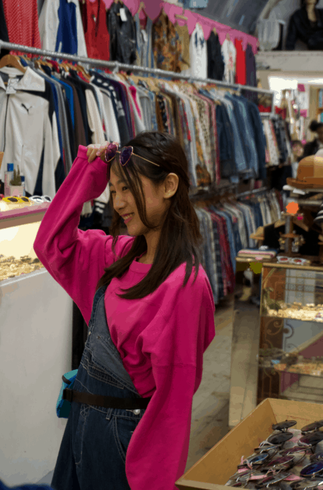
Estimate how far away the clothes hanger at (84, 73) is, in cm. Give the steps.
Opposite edges: (76, 67), (89, 81)
True size ≈ 15.0 cm
Apparent size = sqrt((89 - 76)^2 + (81 - 67)^2) = 19 px
Focal length ≈ 540 px
Depth = focal length * true size / apparent size = 540 * 15.0 / 19 = 426.3 cm
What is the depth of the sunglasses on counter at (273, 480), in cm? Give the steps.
Opposite edges: (255, 486), (288, 473)
True size ≈ 7.4 cm
Apparent size = sqrt((288 - 255)^2 + (486 - 473)^2) = 35 px
Depth = focal length * true size / apparent size = 540 * 7.4 / 35 = 114.2 cm
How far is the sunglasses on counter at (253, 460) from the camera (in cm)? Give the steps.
Opposite edges: (237, 466), (269, 457)
True size ≈ 7.5 cm
Apparent size = sqrt((269 - 237)^2 + (466 - 457)^2) = 33 px
Depth = focal length * true size / apparent size = 540 * 7.5 / 33 = 122.7 cm
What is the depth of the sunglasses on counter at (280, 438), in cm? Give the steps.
Opposite edges: (267, 441), (293, 434)
True size ≈ 6.5 cm
Apparent size = sqrt((293 - 267)^2 + (441 - 434)^2) = 27 px
Depth = focal length * true size / apparent size = 540 * 6.5 / 27 = 130.0 cm
